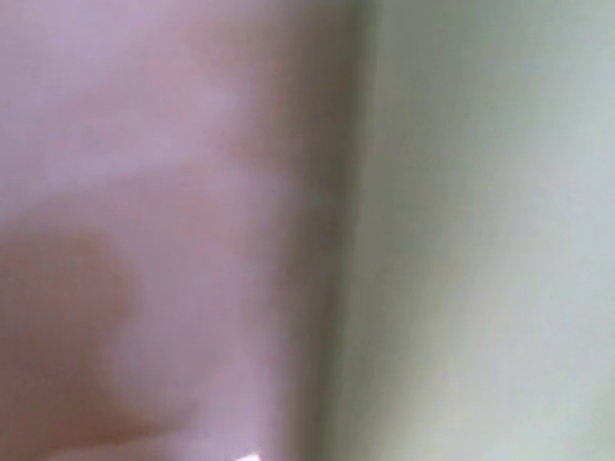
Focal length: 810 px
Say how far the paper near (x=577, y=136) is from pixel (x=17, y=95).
3.0 inches

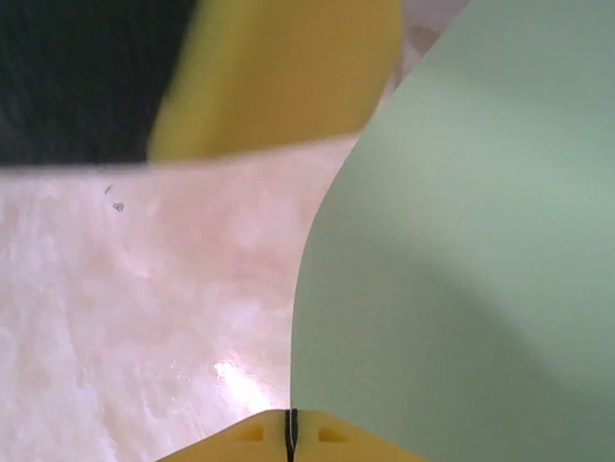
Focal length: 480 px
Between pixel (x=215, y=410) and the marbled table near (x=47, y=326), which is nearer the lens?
pixel (x=215, y=410)

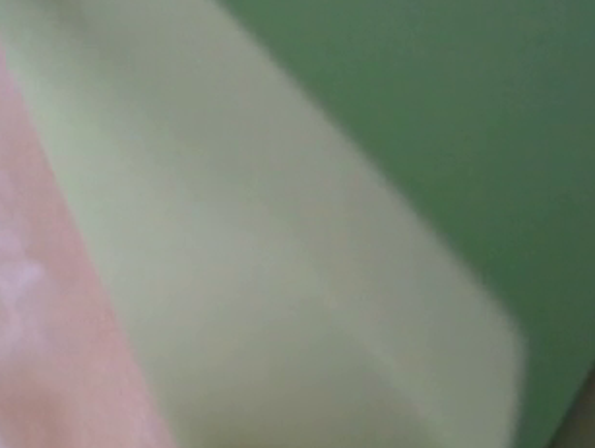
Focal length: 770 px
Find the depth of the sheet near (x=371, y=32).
2.6 inches

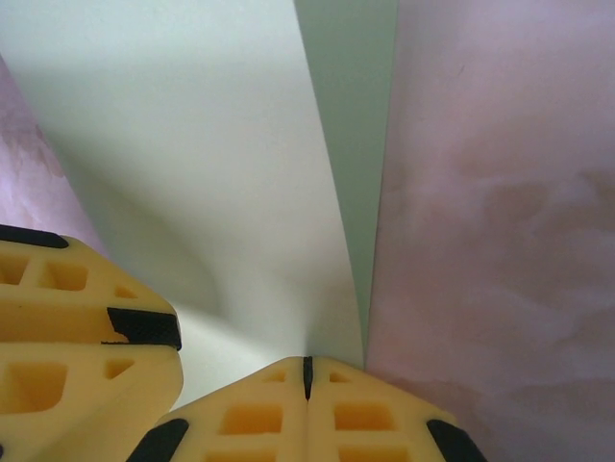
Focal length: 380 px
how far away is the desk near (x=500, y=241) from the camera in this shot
2.5 inches

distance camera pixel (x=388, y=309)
3.1 inches

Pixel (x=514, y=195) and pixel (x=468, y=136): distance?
0.5 inches

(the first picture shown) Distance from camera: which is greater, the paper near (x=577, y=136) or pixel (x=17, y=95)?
the paper near (x=577, y=136)

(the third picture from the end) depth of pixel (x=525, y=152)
4.9 inches

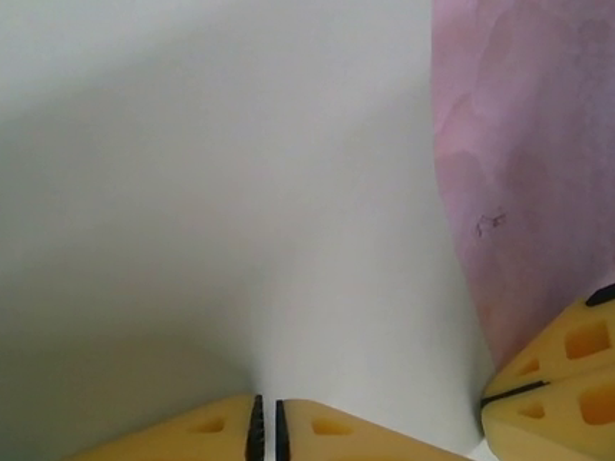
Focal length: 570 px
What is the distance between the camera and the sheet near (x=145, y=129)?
3.1 inches

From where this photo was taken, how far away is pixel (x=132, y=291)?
3.1 inches

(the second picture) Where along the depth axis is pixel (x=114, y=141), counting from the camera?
1.5 inches

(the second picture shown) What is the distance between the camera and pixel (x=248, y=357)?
5.7 inches

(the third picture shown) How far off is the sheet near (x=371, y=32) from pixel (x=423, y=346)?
1.0 inches

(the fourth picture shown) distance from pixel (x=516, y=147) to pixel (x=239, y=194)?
2.4 inches

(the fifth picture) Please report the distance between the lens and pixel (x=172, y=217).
3.3 inches

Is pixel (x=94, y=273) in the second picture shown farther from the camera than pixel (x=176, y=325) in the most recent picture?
yes

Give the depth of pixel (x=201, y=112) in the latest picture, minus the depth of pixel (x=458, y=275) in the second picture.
-1.6 inches

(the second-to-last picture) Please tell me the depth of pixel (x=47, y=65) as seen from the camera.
5.3 inches

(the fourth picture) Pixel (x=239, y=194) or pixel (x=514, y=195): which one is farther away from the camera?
pixel (x=239, y=194)

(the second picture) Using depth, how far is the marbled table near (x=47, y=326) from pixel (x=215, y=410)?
3.4 inches

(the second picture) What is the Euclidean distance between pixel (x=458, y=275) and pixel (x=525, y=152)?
1.4 inches

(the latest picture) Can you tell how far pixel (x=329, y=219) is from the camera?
4.1 inches

